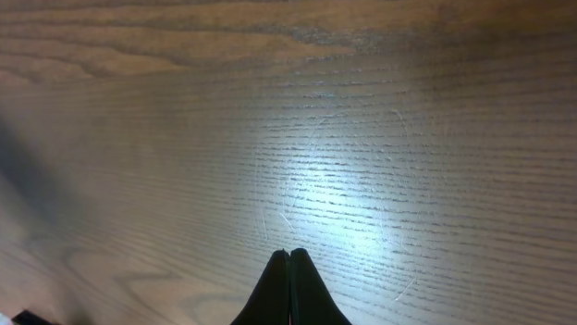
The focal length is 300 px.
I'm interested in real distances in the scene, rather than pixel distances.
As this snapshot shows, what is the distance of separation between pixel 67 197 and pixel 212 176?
0.209 meters

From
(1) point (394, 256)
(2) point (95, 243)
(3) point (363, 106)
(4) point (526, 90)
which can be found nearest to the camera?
(4) point (526, 90)

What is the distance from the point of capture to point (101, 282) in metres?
0.353

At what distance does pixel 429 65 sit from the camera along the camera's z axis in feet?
0.427

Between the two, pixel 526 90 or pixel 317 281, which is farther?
pixel 526 90

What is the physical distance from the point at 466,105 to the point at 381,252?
0.092 meters

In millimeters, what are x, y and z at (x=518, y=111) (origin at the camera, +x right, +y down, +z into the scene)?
(94, -21, 123)

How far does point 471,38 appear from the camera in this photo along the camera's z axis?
121 millimetres

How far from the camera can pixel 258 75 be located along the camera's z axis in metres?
0.167

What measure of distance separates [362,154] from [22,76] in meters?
0.308

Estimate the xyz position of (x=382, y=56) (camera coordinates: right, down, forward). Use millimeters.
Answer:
(43, -48, 137)

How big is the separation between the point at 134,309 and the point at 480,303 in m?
0.347

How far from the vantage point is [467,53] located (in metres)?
0.123

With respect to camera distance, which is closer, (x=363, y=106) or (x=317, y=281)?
(x=317, y=281)

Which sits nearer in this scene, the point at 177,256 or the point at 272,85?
the point at 272,85

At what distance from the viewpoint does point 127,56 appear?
0.203 m

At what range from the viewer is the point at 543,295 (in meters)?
0.145

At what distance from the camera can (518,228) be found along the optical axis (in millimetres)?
139

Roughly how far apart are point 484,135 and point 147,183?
233 mm

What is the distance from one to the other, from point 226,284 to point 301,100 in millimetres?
171

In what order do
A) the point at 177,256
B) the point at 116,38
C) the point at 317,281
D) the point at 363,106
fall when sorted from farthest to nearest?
the point at 177,256
the point at 116,38
the point at 363,106
the point at 317,281

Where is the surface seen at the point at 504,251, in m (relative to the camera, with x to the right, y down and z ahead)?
(0.105, 0.043, 0.145)

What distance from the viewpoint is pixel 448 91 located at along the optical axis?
0.131m
